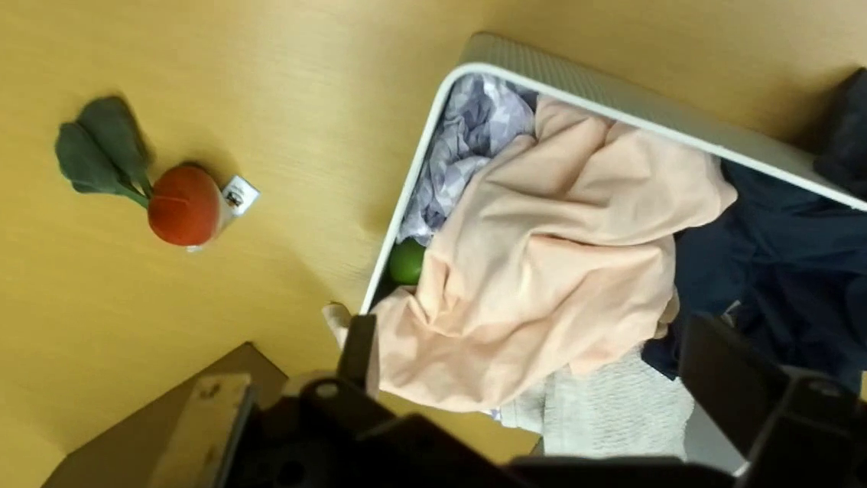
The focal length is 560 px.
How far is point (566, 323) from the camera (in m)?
0.481
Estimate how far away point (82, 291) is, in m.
0.691
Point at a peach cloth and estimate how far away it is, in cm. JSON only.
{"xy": [556, 268], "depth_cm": 46.4}
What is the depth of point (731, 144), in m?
0.392
